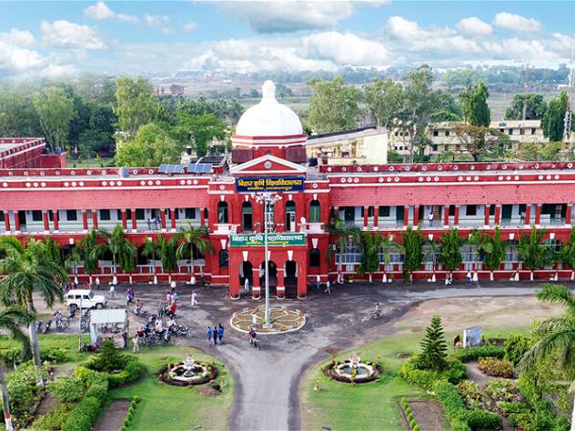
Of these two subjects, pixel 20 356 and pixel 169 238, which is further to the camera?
pixel 169 238

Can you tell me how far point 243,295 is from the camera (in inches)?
1737

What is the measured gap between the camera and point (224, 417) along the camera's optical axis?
28256 millimetres

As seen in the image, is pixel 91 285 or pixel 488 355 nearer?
pixel 488 355

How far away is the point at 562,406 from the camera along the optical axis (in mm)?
26687

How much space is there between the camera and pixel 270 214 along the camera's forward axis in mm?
45527

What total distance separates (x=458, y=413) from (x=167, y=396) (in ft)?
42.3

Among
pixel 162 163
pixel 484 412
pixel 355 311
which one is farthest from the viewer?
pixel 162 163

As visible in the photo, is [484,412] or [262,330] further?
[262,330]

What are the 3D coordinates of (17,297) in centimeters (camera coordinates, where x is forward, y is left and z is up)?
(2783, 1175, -359)

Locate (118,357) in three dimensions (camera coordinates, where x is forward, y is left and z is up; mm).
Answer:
(31966, 8393, -7068)

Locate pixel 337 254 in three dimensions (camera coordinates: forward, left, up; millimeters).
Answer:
(47048, -3585, -2779)

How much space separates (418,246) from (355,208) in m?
5.14

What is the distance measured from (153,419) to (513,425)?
15.2 meters

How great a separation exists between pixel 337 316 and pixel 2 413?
20.3 m

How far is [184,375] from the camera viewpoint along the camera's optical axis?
3203 centimetres

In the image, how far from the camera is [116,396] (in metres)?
29.7

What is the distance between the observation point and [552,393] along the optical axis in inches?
1150

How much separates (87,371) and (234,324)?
10775 mm

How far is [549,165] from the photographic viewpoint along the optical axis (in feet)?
171

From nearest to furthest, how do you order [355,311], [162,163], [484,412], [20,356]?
[484,412] < [20,356] < [355,311] < [162,163]

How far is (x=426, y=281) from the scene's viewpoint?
47.5 metres

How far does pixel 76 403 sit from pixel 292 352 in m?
11.7
